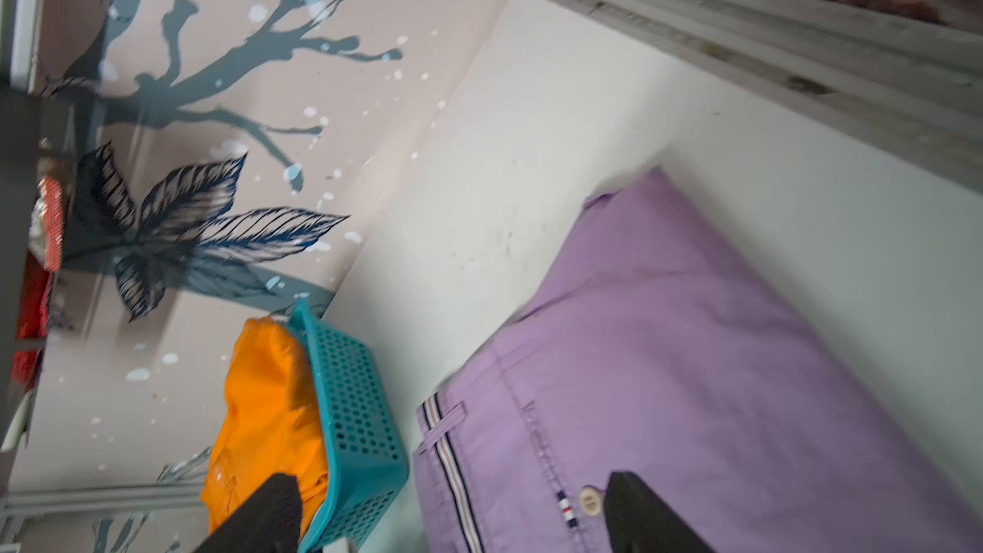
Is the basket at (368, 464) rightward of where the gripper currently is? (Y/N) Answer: N
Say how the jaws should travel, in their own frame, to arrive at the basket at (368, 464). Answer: 7.8 centimetres to the left, 23.1 centimetres down, 19.0 centimetres forward
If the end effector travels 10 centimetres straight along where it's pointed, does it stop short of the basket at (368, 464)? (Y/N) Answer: Y
